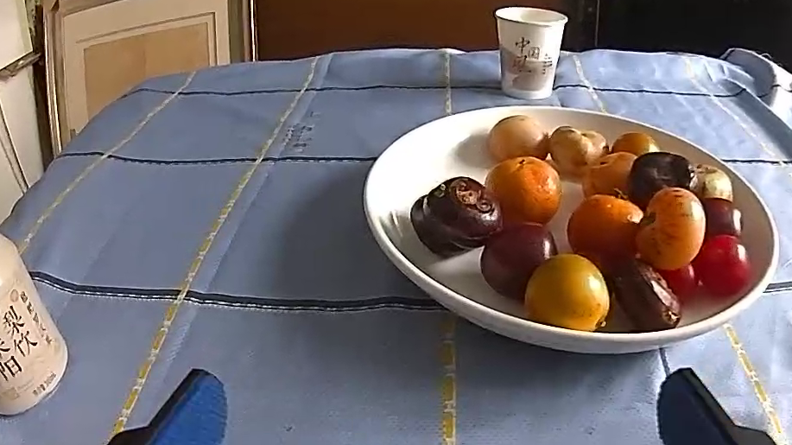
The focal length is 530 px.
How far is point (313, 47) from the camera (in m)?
1.278
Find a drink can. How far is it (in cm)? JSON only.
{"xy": [9, 346], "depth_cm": 18.9}
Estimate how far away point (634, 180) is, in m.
0.301
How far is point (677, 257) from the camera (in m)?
0.244
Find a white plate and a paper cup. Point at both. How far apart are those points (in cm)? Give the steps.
White plate: at (446, 148), depth ~ 39.1 cm
Paper cup: at (532, 34), depth ~ 48.8 cm
Gap across the image ~ 15.4 cm
Depth gap = 48.8 - 39.1 = 9.7 cm
Distance = sqrt(gap across the image**2 + depth gap**2) = sqrt(15.4**2 + 9.7**2) = 18.2 cm
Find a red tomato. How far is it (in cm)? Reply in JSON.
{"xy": [724, 264], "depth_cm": 25.4}
